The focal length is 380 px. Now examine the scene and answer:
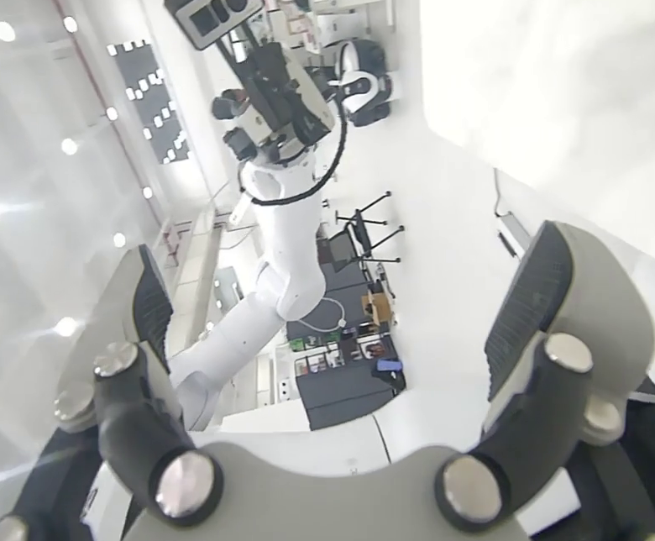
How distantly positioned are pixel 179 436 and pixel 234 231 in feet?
24.682

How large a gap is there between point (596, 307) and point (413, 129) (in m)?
2.900

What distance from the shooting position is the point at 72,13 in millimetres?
5873

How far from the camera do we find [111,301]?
9.8 cm

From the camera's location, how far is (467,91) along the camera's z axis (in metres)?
0.537

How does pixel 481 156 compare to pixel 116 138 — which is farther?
pixel 116 138

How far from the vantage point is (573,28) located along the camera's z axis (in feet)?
1.054

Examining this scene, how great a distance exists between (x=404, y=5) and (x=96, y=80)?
248.89 inches

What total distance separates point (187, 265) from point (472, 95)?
719.5 centimetres

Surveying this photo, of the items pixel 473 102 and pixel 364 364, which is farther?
pixel 364 364

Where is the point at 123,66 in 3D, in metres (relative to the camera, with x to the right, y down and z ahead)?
(-3.816, -3.830, 6.556)

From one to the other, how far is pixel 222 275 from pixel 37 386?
3100mm

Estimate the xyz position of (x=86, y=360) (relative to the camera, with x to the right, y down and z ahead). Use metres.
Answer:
(-0.053, 0.019, 0.087)

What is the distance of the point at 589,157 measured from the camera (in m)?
0.353

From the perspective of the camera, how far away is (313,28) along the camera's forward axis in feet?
8.159

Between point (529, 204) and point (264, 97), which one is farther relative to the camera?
point (529, 204)

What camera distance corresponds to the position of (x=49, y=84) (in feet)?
17.374

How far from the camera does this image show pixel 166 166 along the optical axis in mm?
7380

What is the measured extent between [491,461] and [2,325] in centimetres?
561.9

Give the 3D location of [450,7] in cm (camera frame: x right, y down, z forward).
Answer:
(18.6, -39.8, 51.0)

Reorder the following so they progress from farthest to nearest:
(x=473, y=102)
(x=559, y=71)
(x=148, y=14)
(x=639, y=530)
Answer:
(x=148, y=14) → (x=473, y=102) → (x=559, y=71) → (x=639, y=530)

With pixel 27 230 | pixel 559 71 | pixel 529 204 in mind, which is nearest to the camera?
pixel 559 71

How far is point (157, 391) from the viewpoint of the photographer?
0.083 m
